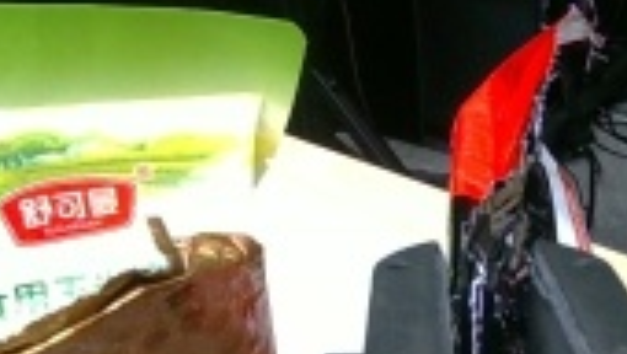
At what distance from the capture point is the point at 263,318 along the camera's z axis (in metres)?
0.183

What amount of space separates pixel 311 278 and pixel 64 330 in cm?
29.5

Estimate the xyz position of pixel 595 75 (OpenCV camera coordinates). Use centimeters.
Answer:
(65.3, -23.5, 181.2)

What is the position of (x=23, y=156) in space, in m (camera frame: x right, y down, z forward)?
(-0.087, -0.005, 0.260)

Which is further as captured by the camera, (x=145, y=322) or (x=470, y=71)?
(x=470, y=71)

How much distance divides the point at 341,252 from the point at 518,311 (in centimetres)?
35.7

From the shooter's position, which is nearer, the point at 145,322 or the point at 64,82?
the point at 145,322

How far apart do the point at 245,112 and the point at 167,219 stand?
45 mm

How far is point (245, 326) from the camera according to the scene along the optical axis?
0.582ft

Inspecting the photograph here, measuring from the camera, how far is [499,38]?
1.609m

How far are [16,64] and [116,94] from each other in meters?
0.030

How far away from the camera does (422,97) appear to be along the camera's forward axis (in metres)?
1.807

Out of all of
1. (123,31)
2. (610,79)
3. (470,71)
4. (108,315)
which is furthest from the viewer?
(610,79)

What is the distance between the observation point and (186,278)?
16.0 cm

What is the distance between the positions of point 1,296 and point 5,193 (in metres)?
0.033

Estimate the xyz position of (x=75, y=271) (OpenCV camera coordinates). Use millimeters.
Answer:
(-76, 31, 270)

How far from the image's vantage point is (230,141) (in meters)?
0.280

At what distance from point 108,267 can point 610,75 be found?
5.802 feet

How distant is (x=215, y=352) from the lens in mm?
172

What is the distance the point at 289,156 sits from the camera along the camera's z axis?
1.918ft

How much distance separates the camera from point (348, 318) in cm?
40.2

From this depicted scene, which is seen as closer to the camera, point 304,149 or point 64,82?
point 64,82

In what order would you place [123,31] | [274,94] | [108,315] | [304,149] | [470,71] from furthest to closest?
1. [470,71]
2. [304,149]
3. [274,94]
4. [123,31]
5. [108,315]
